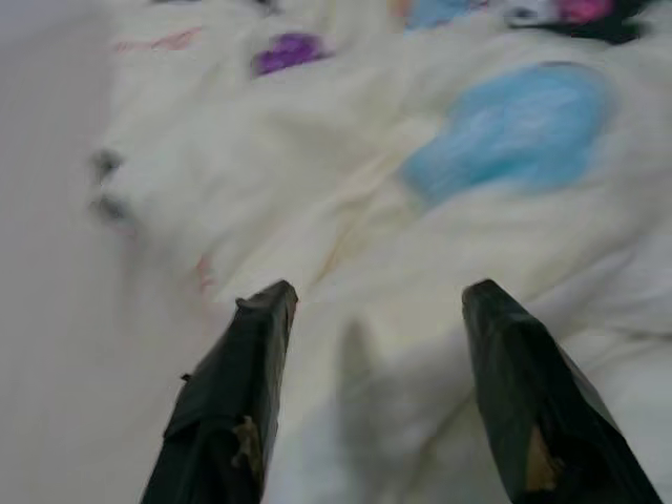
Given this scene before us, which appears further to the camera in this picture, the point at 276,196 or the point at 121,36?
the point at 121,36

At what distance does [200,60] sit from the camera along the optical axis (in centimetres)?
46.5

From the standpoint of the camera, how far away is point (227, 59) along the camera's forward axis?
0.458 m

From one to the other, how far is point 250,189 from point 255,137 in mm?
38

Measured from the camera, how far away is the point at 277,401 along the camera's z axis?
0.273 feet

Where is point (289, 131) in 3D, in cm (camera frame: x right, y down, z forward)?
(-3.2, -8.2, 30.2)

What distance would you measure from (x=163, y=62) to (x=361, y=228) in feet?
1.143

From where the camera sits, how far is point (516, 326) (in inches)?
3.18

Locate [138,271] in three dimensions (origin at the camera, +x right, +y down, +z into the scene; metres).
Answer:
(-0.186, 0.023, 0.402)

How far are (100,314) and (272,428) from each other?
373mm

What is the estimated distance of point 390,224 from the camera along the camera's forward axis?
0.265m

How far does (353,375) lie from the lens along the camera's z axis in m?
0.148

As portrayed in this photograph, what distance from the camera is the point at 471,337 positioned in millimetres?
102

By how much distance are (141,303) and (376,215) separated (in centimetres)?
24.0

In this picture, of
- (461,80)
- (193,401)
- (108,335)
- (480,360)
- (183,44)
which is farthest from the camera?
(183,44)

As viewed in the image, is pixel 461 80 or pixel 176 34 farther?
pixel 176 34

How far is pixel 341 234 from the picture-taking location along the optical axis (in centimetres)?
28.9

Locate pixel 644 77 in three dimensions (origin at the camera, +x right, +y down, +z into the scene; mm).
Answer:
(153, -84, 208)

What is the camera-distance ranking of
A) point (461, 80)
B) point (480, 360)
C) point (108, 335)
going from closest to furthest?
point (480, 360), point (461, 80), point (108, 335)

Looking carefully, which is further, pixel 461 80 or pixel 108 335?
pixel 108 335

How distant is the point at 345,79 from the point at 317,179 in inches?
3.00

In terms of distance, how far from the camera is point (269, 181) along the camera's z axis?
0.308 meters

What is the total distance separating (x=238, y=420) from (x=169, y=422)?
0.013m
